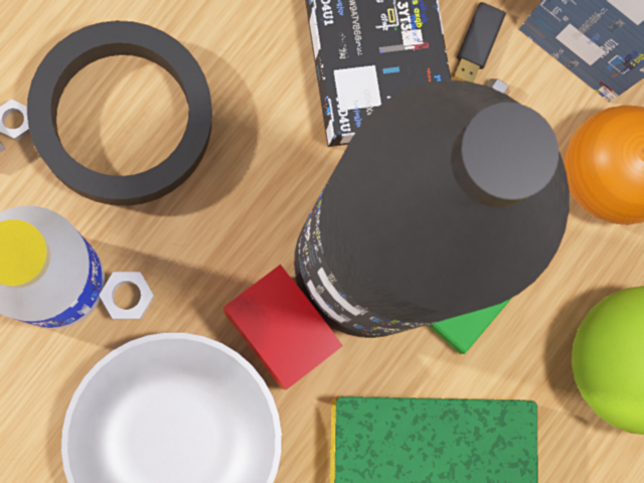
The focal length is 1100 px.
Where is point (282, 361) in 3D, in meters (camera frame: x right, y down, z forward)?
(-0.021, 0.064, 0.582)

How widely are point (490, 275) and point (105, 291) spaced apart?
0.29 meters

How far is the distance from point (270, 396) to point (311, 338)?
4.3cm

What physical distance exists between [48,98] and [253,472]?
0.774 feet

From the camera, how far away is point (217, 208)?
63.7cm

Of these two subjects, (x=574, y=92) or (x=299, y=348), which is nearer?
(x=299, y=348)

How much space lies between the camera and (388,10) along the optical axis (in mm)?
632

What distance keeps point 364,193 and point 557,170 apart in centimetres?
7.1

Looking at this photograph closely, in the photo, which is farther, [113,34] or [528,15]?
[528,15]

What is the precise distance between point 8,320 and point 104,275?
2.30 inches

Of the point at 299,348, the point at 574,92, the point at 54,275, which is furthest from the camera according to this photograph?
the point at 574,92

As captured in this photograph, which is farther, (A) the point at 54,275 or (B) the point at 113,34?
(B) the point at 113,34

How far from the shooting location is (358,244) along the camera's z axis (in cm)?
40.1

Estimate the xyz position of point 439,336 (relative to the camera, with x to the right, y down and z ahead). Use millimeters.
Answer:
(68, 55, 639)

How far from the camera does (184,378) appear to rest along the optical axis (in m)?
0.62

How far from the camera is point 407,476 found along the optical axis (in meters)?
0.60

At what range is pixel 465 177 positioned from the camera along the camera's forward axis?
1.105 feet

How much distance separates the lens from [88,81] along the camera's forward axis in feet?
2.10

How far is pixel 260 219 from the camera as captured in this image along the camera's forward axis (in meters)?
0.64

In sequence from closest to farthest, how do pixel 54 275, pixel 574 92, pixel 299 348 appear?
pixel 54 275
pixel 299 348
pixel 574 92

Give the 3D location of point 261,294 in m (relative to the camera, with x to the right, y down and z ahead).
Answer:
(-0.032, 0.028, 0.586)

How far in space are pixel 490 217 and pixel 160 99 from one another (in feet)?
1.08

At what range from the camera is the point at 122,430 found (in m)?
0.61
